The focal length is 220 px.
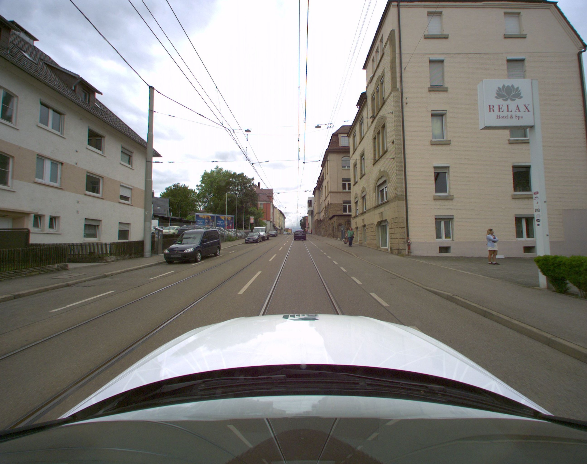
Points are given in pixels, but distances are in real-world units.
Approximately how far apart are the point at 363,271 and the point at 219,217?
136 feet

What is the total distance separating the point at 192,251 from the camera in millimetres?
10923

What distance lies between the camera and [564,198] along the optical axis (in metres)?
12.7

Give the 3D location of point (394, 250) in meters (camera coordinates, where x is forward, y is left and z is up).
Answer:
(13.13, -5.80, -1.14)

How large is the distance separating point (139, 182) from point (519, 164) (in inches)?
1051

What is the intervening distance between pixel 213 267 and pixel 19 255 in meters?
6.04

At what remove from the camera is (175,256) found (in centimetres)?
1071

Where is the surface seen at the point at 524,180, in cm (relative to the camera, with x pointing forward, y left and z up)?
(1472, -1523, 335)

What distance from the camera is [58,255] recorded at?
840 centimetres

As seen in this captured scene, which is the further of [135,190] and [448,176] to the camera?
[135,190]

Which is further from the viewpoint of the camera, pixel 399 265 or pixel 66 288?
pixel 399 265

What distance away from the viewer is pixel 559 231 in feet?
41.4

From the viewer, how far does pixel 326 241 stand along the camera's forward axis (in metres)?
29.3

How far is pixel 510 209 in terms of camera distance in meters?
12.7

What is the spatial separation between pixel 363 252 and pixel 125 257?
13.6m

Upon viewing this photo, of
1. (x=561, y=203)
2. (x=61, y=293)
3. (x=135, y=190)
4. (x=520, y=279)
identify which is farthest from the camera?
(x=135, y=190)

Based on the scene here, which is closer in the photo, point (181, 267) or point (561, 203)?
point (181, 267)

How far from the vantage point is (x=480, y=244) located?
494 inches

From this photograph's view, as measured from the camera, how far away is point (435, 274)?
289 inches

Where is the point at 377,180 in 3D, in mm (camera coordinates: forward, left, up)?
(15805, -5748, 3581)

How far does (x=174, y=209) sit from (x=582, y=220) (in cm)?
7536

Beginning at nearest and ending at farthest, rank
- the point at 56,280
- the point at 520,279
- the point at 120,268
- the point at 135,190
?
the point at 520,279
the point at 56,280
the point at 120,268
the point at 135,190

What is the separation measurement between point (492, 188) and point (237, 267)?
14.8 m
